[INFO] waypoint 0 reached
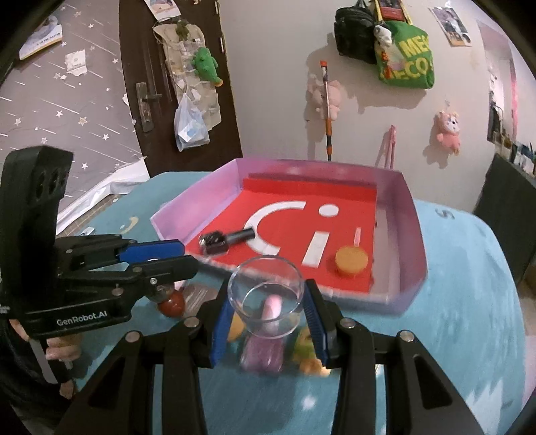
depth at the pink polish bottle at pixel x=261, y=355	146 mm
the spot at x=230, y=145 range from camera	1356 mm
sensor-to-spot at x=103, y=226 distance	409 mm
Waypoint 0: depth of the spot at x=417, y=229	167 mm
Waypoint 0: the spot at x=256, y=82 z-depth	1103 mm
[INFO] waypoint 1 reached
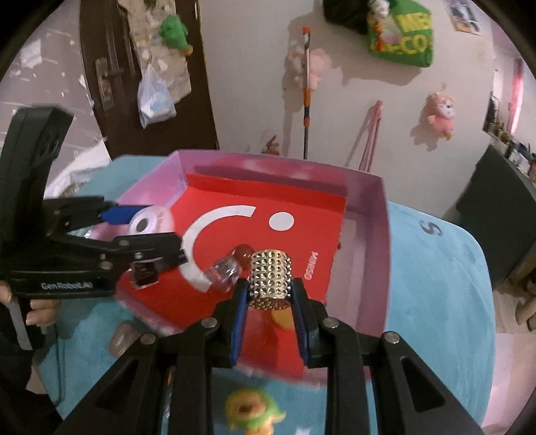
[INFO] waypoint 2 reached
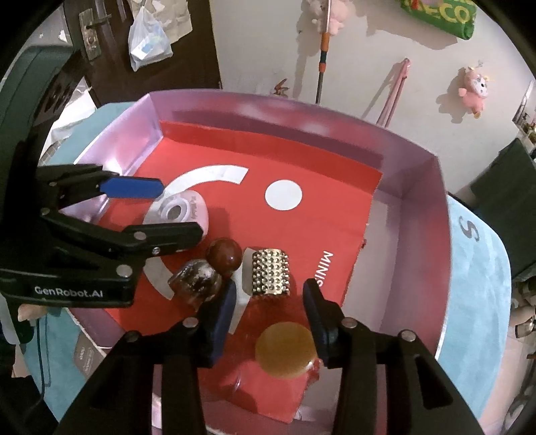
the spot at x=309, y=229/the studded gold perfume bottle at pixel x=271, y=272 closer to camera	the studded gold perfume bottle at pixel x=271, y=272
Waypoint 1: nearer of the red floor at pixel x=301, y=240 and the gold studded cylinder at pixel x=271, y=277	the gold studded cylinder
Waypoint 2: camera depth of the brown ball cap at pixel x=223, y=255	136 mm
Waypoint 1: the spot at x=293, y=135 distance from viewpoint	1181 mm
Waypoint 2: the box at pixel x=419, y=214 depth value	130 mm
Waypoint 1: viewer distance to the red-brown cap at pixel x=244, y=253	212 mm
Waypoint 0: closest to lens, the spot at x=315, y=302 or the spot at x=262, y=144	the spot at x=315, y=302
